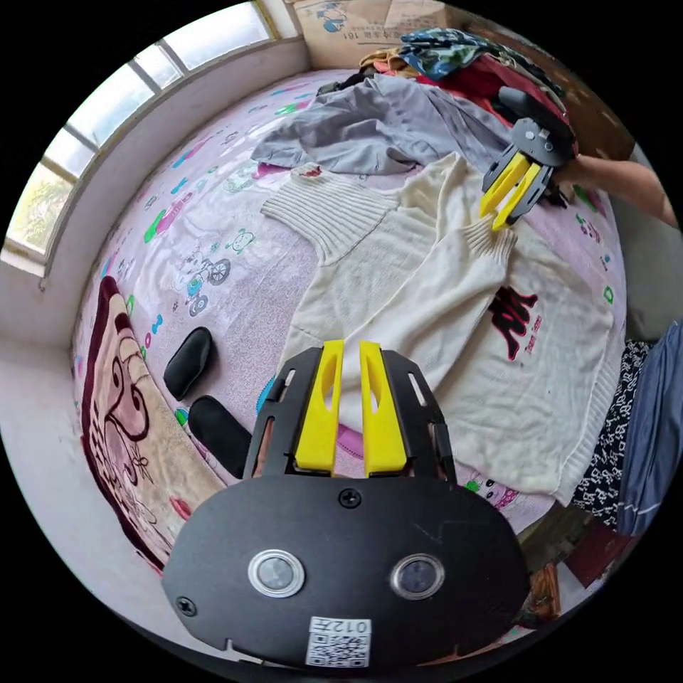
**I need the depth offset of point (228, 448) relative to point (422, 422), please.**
19.3 cm

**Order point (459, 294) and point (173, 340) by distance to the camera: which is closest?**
point (459, 294)

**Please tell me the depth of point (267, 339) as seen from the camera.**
31.0 cm

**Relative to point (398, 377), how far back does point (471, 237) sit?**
13.8 cm

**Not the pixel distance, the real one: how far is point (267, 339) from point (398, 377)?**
26.3 cm

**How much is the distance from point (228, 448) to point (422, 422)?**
31.9 cm

